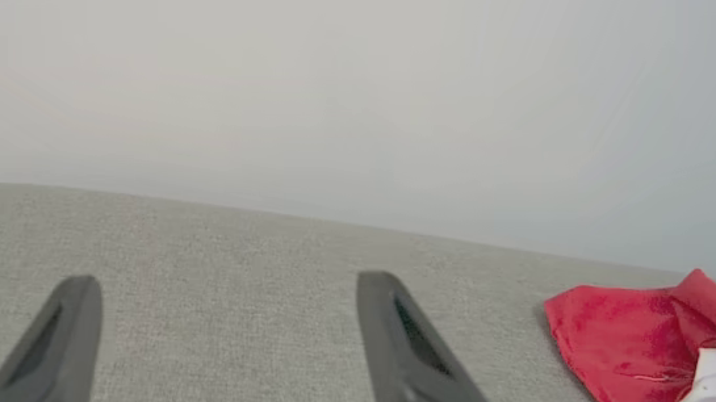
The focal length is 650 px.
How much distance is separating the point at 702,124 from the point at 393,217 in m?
0.311

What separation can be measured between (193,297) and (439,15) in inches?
13.41

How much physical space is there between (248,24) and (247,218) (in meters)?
0.188

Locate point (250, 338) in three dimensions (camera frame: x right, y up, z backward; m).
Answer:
(-0.059, -0.075, -0.346)

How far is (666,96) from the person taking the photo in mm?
662

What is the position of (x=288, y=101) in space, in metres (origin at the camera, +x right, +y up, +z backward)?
(-0.065, 0.091, -0.590)

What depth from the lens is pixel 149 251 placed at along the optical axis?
0.396m

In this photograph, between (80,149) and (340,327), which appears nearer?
(340,327)

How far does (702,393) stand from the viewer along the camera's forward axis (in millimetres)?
345

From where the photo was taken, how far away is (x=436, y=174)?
66.4cm

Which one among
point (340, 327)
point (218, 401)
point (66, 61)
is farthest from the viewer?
point (66, 61)

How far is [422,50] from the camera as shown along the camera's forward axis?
0.587 metres

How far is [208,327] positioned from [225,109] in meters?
0.285

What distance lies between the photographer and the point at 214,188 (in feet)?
2.054

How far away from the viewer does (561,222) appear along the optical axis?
725mm

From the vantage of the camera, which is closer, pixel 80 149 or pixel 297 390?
pixel 297 390

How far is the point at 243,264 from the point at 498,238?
38.5cm

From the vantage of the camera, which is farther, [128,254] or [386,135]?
[386,135]

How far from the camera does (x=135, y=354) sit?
0.321 meters

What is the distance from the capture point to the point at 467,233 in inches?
27.95

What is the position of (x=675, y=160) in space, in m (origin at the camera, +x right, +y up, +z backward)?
(0.314, 0.041, -0.706)

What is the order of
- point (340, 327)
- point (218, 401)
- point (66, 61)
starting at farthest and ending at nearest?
point (66, 61), point (340, 327), point (218, 401)

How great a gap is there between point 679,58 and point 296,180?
1.211 ft
